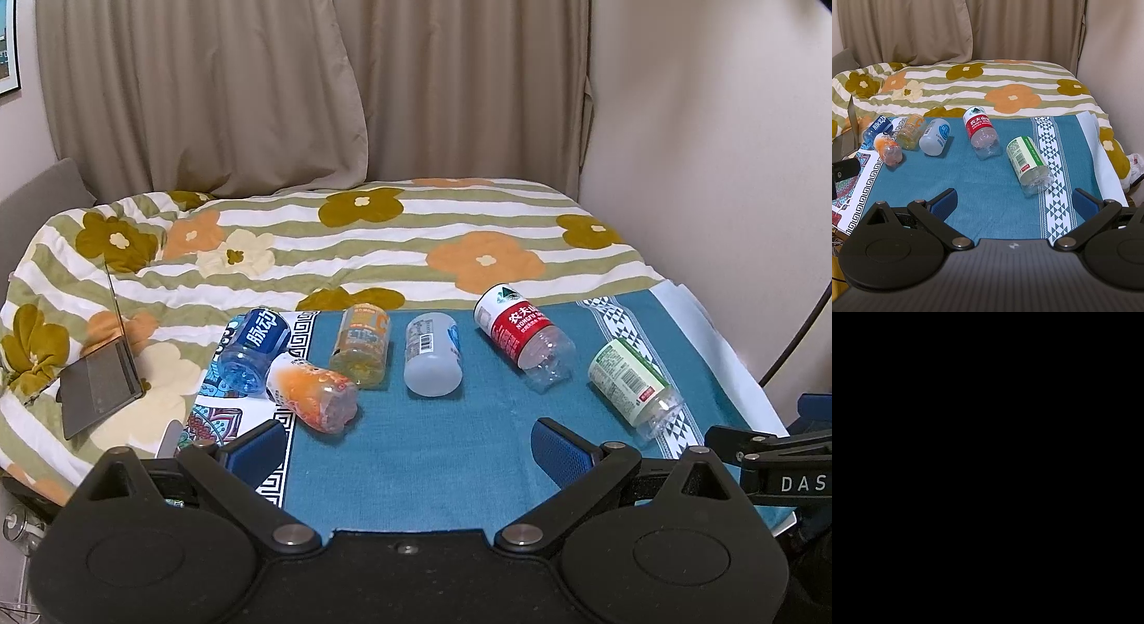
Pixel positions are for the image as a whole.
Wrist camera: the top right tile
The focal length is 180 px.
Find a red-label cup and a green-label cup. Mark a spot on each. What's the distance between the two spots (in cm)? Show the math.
Red-label cup: pixel (981, 135), depth ≈ 37.4 cm
Green-label cup: pixel (1029, 164), depth ≈ 31.6 cm
Difference in the image plane ≈ 11.1 cm
Depth difference = 37.4 − 31.6 = 5.8 cm
Distance = √(difference in the image plane² + depth difference²) = √(11.1² + 5.8²) = 12.5 cm
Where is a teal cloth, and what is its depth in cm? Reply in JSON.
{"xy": [986, 191], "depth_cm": 34.0}
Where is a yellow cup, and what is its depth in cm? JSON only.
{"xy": [911, 134], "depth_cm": 37.7}
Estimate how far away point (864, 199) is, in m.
0.294
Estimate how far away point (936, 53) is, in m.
1.248
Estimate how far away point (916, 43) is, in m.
1.170
